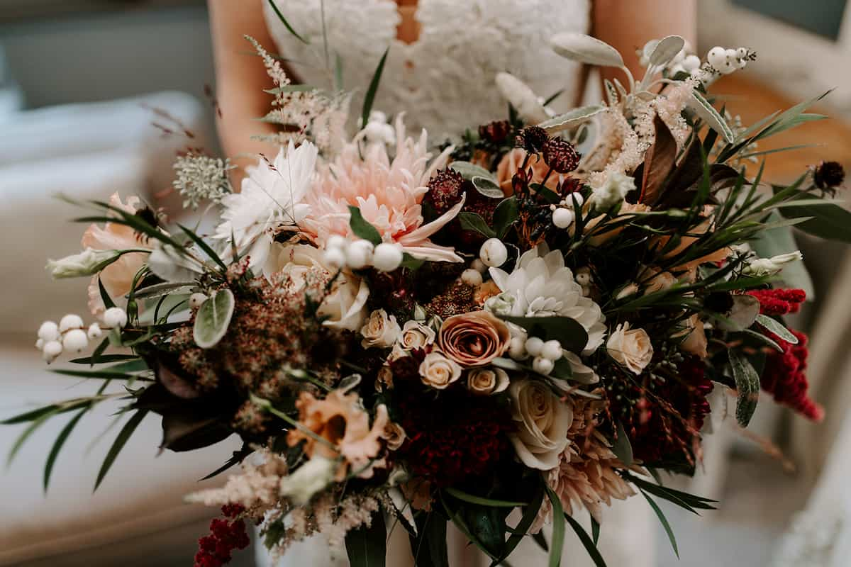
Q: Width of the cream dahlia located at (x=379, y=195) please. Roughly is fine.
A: 4 inches
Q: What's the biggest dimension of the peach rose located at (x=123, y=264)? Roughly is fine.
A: 4 inches
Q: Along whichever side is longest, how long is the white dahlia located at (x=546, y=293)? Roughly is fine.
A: 3 inches
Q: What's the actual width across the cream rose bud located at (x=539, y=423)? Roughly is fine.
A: 2 inches
